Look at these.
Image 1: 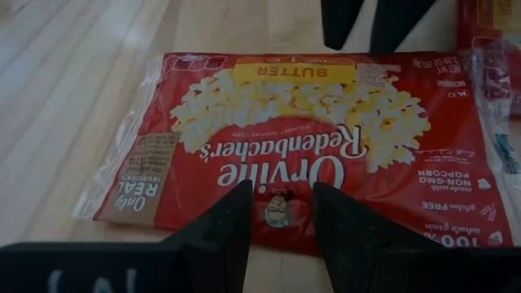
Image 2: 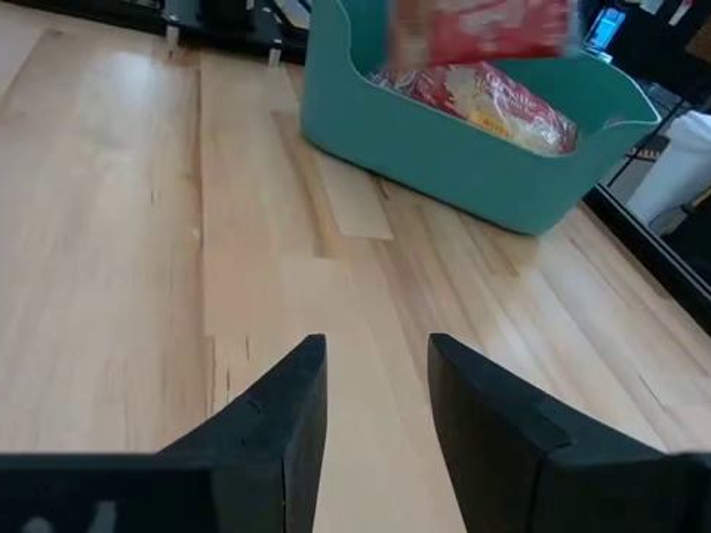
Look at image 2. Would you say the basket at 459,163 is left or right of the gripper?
Right.
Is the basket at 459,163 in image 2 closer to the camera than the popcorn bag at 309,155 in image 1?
No.
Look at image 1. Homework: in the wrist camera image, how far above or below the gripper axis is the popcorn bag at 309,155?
1.6 cm up.
